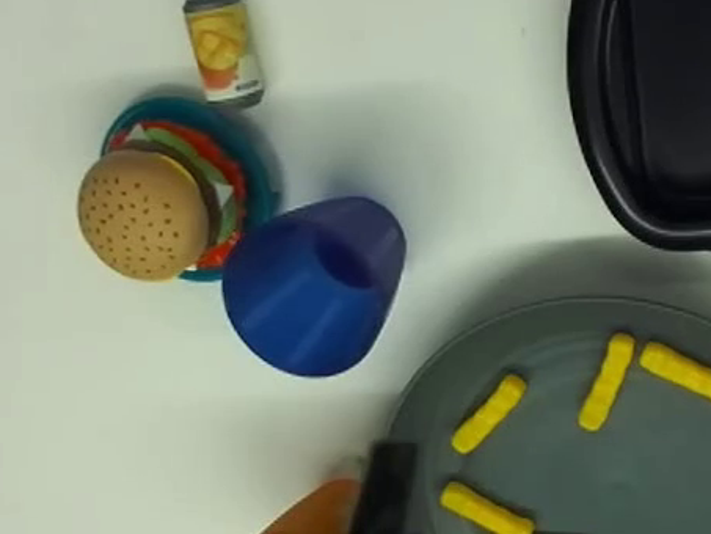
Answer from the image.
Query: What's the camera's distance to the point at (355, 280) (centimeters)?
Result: About 52.7 centimeters.
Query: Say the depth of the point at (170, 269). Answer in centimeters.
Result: About 58.0 centimeters.
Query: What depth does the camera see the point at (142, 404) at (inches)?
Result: About 27.2 inches.
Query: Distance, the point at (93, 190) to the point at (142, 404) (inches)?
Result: About 6.6 inches.
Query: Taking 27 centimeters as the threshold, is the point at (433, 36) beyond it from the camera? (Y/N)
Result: Y.
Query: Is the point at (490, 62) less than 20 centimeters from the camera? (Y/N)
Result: N.
